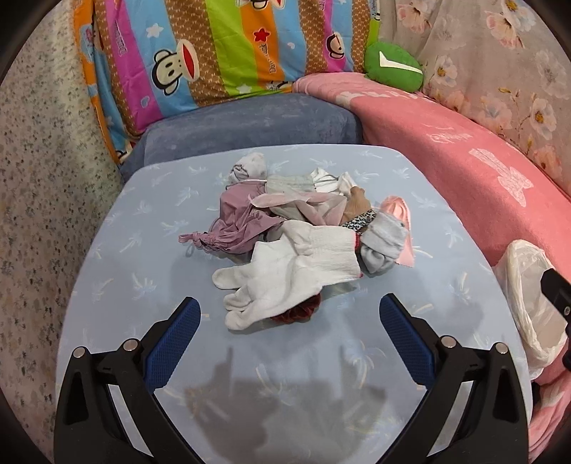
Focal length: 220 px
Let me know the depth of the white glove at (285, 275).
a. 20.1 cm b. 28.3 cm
a
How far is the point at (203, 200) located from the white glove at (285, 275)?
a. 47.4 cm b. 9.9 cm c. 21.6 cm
c
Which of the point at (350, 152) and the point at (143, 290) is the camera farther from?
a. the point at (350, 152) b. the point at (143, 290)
a
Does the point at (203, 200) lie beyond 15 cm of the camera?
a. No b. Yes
b
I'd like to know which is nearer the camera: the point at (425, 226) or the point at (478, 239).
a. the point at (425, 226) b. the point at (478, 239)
a
